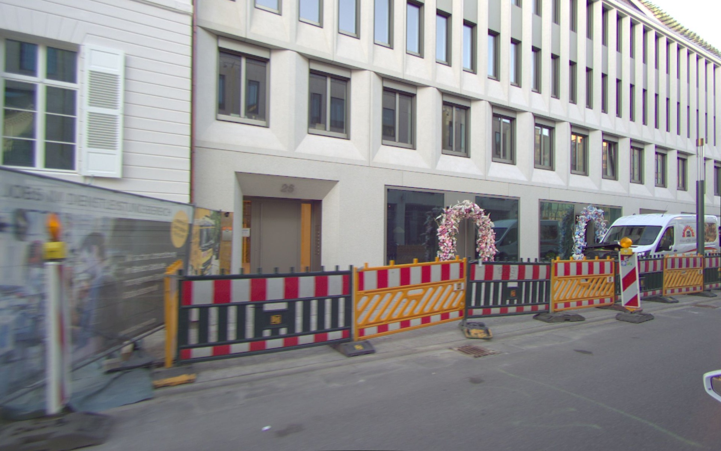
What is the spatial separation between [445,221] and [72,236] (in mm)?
10905

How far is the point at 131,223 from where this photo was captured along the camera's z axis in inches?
179

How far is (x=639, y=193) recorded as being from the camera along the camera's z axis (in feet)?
66.2

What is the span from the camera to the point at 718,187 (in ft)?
83.9

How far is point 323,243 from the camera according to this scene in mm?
11611

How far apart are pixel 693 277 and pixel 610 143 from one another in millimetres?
11570

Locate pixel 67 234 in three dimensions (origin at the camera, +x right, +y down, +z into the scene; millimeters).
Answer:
(-2831, 57, 3544)

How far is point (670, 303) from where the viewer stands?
8701 mm

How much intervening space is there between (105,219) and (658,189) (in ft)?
87.1

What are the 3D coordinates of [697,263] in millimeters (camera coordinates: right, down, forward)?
(9211, 934, 10188)

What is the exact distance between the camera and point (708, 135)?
2447 cm

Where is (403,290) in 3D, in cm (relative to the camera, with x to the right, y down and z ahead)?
(60, 89, 547)

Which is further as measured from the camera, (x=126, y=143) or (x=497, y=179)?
(x=497, y=179)

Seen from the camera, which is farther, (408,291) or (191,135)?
(191,135)

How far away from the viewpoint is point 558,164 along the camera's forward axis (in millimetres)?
16893

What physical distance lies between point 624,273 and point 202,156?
9.89 meters

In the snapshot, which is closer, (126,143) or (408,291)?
(408,291)

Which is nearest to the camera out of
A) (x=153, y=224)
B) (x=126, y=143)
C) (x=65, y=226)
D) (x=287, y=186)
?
(x=65, y=226)

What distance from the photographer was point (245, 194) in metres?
11.3

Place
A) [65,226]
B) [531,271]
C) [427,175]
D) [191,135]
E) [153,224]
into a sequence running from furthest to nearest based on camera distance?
[427,175]
[191,135]
[531,271]
[153,224]
[65,226]

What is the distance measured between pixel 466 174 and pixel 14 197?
13021 mm

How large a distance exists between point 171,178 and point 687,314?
37.6 ft

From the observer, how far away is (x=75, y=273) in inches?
142
